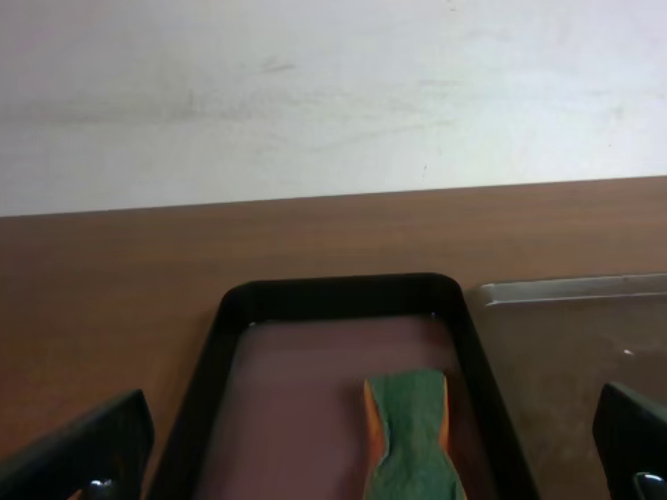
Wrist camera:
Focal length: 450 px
point (356, 143) z-depth - 599 millimetres.
Euclidean point (257, 43)–point (382, 439) - 469 millimetres.
farther target (point (254, 252), point (305, 153)) - Point (305, 153).
which nearer point (142, 86) or point (382, 439) - Point (382, 439).
